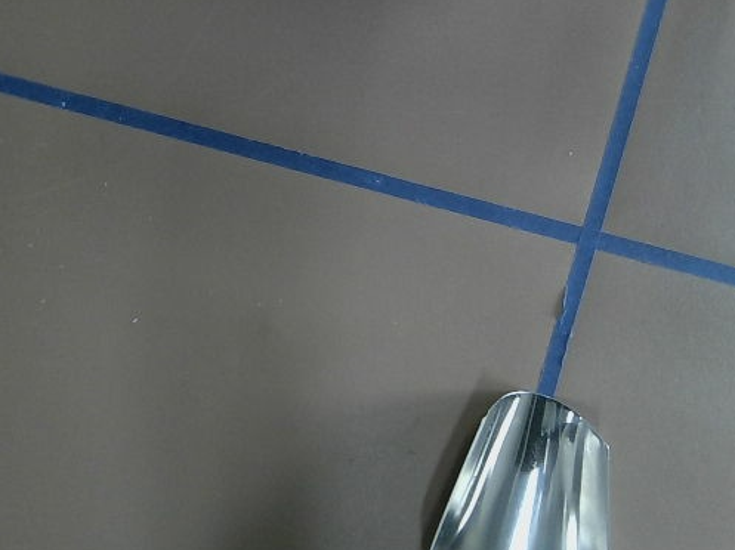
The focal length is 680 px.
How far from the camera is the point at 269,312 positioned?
0.37 metres

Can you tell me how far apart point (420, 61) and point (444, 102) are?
0.082 feet

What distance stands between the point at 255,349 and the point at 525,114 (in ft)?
0.63

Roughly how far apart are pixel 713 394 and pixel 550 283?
109mm

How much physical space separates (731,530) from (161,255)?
0.35 meters

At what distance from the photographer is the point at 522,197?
36.2 cm

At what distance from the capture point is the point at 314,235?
1.198ft

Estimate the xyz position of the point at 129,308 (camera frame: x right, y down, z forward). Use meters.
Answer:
(-0.127, 0.018, 0.370)

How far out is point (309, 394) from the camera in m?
0.37

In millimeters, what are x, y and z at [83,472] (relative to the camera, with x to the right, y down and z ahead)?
(-153, 106, 378)

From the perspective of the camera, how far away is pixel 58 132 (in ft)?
1.19

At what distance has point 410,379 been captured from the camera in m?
0.37

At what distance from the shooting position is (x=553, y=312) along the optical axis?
36.8 cm

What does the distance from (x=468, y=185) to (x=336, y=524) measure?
198 mm

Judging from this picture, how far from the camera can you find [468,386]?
1.220 feet

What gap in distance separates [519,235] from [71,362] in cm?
24.9

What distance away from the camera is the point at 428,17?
353mm

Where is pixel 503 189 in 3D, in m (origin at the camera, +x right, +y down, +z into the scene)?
(0.073, -0.045, 0.361)
